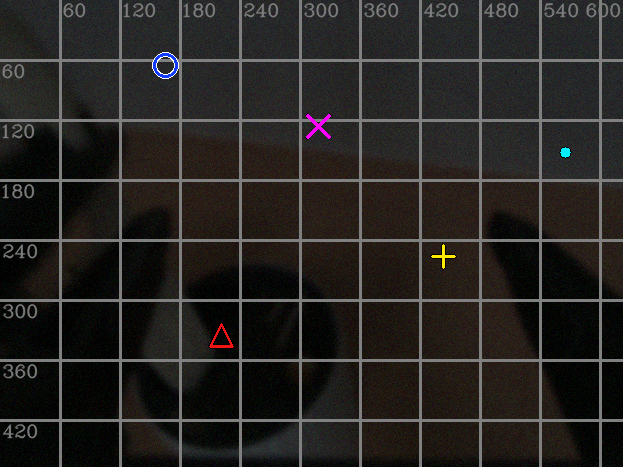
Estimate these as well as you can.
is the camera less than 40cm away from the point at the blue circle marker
No
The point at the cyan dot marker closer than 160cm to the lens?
Yes
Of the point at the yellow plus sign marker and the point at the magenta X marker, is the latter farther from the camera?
Yes
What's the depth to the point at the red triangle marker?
Its depth is about 33.1cm.
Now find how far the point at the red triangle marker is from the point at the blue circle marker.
They're about 67.9cm apart.
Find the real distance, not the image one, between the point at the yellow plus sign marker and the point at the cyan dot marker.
About 27.8cm.
